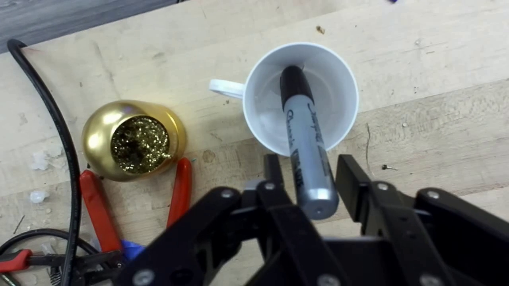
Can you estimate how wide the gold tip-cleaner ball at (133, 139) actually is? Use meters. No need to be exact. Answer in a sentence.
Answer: The real width of the gold tip-cleaner ball at (133, 139) is roughly 0.08 meters.
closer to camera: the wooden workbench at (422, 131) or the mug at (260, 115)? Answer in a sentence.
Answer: Of the wooden workbench at (422, 131) and the mug at (260, 115), the camera is closer to the mug.
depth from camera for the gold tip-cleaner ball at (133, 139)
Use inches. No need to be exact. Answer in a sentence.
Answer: The gold tip-cleaner ball at (133, 139) is at a depth of 9 inches.
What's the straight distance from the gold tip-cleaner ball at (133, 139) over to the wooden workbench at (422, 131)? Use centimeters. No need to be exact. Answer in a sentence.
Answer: The distance separating the gold tip-cleaner ball at (133, 139) and the wooden workbench at (422, 131) is roughly 24 centimeters.
